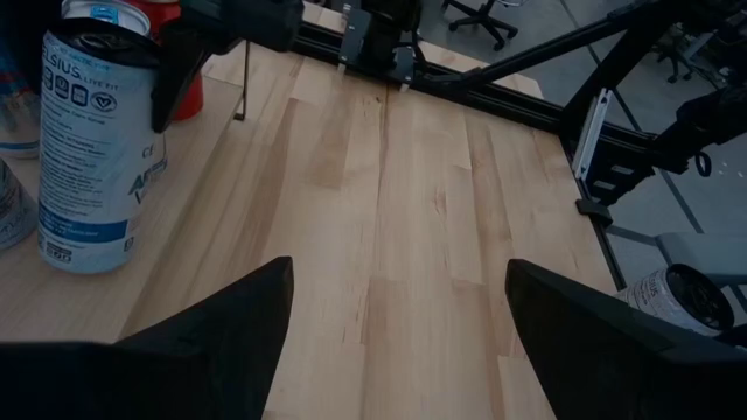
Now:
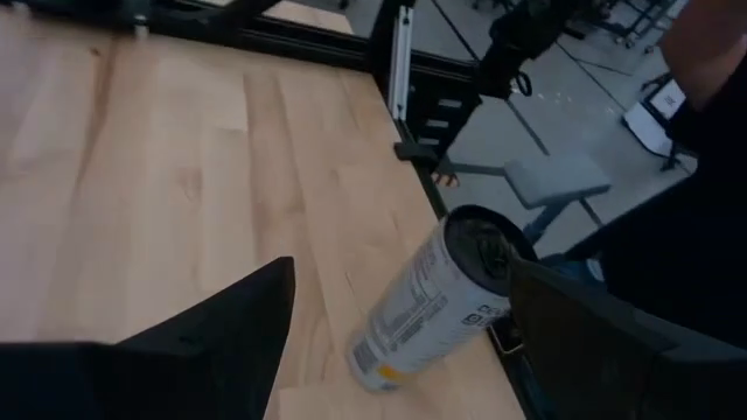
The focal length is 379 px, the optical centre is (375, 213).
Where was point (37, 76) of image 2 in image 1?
[351, 114]
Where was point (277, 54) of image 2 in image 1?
[488, 111]
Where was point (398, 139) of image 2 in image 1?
[579, 196]
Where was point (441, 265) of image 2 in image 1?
[662, 297]
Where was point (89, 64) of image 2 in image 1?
[375, 108]
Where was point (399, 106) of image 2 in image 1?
[582, 168]
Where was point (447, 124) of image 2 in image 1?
[613, 187]
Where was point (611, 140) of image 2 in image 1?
out of view
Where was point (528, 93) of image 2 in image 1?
[705, 174]
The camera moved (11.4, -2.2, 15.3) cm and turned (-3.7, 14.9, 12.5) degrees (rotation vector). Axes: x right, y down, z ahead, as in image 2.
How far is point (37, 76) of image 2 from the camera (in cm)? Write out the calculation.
Same point in image 1: (351, 114)
Lens distortion: small
Corrected for the turn = (351, 114) rotated by (3.7, -14.9, -12.5) degrees = (221, 100)
Shift in x = 221 - 37 = 184 px
Pixels from centre = 221 - 375 = -154 px
Depth = (focal length * move right - pixels from centre * move ahead) / shift = (379 * 11.4 - (-154) * 15.3) / 184 = (4320.6 - (-2356.2)) / 184 = 6676.8 / 184 = 36.3 cm
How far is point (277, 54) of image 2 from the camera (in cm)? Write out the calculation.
Same point in image 1: (488, 111)
Lens distortion: small
Corrected for the turn = (488, 111) rotated by (3.7, -14.9, -12.5) degrees = (362, 77)
Shift in x = 362 - 277 = 85 px
Pixels from centre = 362 - 375 = -13 px
Depth = (focal length * move right - pixels from centre * move ahead) / shift = (379 * 11.4 - (-13) * 15.3) / 85 = (4320.6 - (-198.9)) / 85 = 4519.5 / 85 = 53.2 cm
